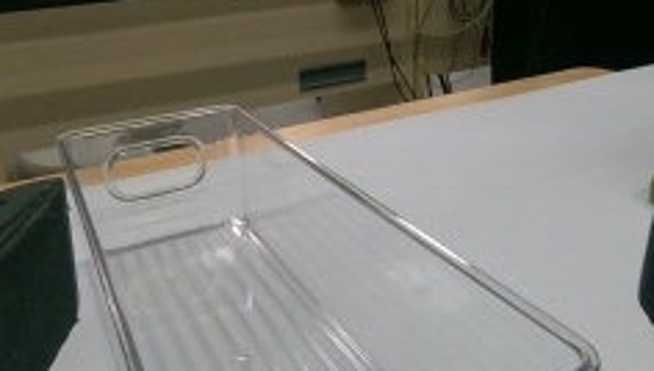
From where this photo was taken, how far away is the spot at 117,89?
About 143.9 cm
From where this photo was taken, how far away is the spot at 461,42?
About 185.6 cm
From where this photo was taken, how far away is the spot at 250,73?
About 158.9 cm
From where this photo was taken, how far away is the spot at 206,297?
About 29.7 cm
From where this photo was taken, how far away is the spot at 511,181?
About 41.5 cm
From where this photo was taken, how far away is the spot at 381,225?
About 21.6 cm
Say the depth of the spot at 286,339.
About 26.6 cm
